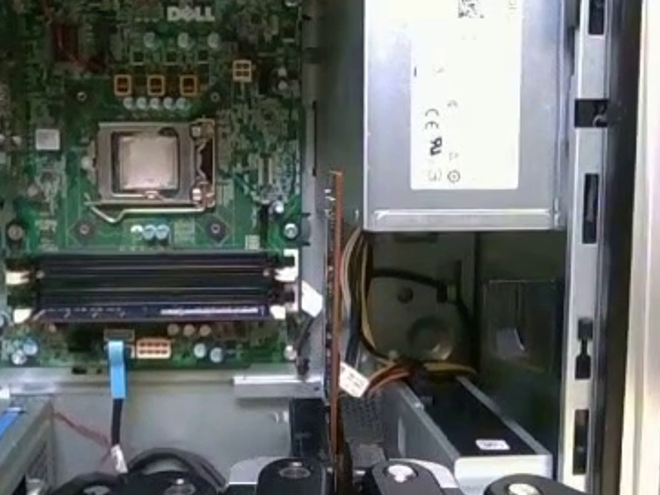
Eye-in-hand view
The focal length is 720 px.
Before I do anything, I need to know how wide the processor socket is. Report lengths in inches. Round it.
The processor socket: about 2 inches.
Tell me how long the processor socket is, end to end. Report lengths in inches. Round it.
Looks like 3 inches.
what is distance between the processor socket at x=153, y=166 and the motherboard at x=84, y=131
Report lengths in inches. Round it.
Somewhere around 2 inches.
